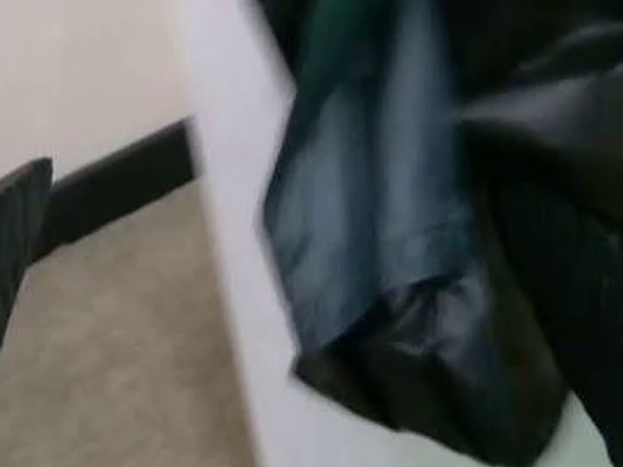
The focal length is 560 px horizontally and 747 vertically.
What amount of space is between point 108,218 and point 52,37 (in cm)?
14.1

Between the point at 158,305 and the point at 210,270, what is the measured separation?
5.0 centimetres

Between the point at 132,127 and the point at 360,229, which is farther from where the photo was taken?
the point at 132,127

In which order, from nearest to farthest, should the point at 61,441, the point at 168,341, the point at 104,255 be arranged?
the point at 61,441, the point at 168,341, the point at 104,255

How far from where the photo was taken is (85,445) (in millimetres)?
358

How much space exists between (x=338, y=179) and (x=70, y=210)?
17.08 inches

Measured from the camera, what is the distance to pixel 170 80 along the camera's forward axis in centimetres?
51.1

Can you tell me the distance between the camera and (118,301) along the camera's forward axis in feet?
1.464

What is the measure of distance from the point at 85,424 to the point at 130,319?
0.266 ft

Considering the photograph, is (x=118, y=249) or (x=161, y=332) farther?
(x=118, y=249)

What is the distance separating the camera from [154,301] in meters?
0.445

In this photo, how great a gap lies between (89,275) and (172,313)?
92 millimetres

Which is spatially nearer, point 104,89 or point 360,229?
point 360,229

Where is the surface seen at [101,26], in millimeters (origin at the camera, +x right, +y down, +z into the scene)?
(-178, -131, 449)

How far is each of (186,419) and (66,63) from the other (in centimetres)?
24.5

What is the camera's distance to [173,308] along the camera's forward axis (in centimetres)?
44.0

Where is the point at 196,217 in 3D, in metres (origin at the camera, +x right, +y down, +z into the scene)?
(-0.108, -0.011, 0.515)

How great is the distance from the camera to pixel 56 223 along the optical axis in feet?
1.593

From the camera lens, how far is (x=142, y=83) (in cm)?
49.1

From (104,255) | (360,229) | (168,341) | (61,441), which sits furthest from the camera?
(104,255)

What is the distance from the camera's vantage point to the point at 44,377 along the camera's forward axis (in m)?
0.397

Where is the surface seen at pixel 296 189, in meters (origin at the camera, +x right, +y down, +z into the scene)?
(-0.004, -0.007, 0.124)

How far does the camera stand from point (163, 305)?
0.443 meters
